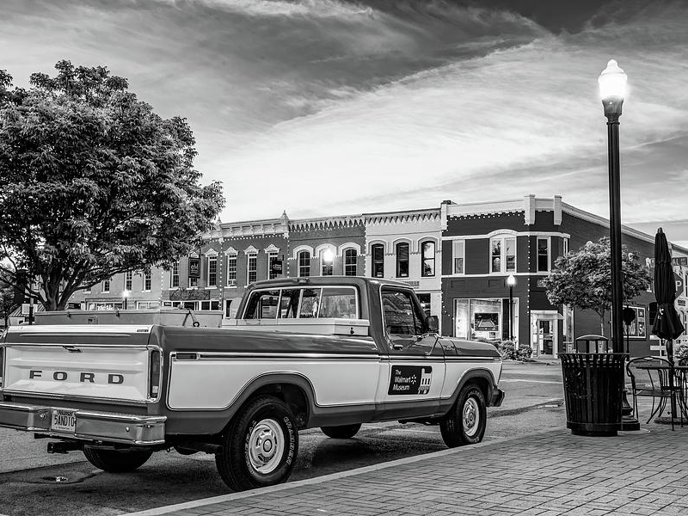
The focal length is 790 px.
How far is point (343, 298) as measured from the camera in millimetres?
8828

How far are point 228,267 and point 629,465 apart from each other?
4473cm

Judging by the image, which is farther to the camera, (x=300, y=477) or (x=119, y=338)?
(x=300, y=477)

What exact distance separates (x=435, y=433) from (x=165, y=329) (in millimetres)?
6505

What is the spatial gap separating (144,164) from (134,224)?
6.59ft

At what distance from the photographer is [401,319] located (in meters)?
9.10

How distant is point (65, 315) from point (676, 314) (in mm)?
10658

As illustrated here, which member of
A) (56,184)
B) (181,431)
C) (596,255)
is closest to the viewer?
(181,431)

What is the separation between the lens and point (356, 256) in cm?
4738

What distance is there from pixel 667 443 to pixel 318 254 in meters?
39.1

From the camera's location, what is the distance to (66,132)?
2273 cm

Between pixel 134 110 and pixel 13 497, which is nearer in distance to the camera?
pixel 13 497

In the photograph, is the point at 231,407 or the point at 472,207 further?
the point at 472,207

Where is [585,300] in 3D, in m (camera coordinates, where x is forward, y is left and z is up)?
(38.11, -11.62, -2.05)

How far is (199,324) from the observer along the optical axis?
6.94 m

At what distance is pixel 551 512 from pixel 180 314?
342cm

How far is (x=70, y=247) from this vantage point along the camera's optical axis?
2307cm

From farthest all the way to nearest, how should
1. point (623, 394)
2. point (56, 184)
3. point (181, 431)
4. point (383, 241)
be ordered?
point (383, 241) > point (56, 184) > point (623, 394) > point (181, 431)

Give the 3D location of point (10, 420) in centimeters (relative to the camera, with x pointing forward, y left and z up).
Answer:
(702, 297, -144)

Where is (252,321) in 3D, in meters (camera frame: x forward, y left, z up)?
(9.35, 1.08, -0.75)

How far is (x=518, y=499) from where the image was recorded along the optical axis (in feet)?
20.4

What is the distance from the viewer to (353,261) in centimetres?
4753

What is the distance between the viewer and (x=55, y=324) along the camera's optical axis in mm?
7395
